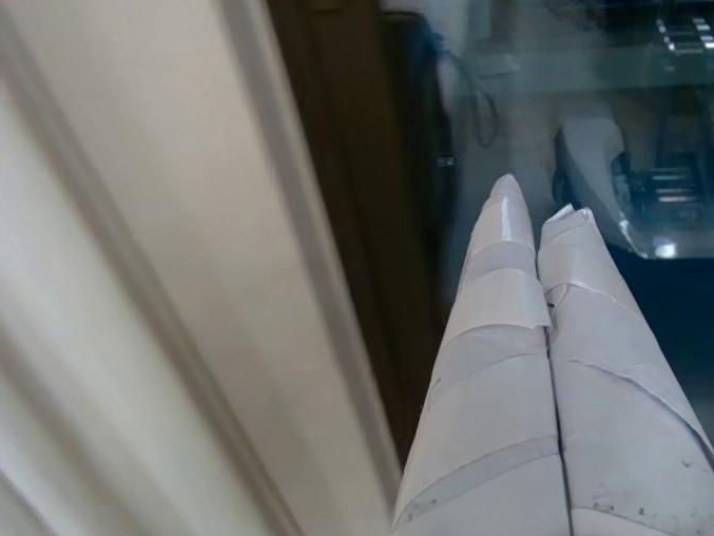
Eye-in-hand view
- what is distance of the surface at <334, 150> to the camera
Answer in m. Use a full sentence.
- Measured from the camera, the surface at <334, 150> is 0.715 meters away.
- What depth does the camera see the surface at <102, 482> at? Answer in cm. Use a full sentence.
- Measured from the camera, the surface at <102, 482> is 79.9 centimeters away.
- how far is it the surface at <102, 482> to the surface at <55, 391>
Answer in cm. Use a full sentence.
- The actual distance between the surface at <102, 482> and the surface at <55, 391> is close to 14.7 centimeters.
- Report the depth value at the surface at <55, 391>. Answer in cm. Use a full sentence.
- The surface at <55, 391> has a depth from the camera of 71.0 centimeters.
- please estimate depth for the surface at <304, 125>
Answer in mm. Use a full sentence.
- The camera is separated from the surface at <304, 125> by 675 millimeters.
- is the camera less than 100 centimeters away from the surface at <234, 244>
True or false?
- True.
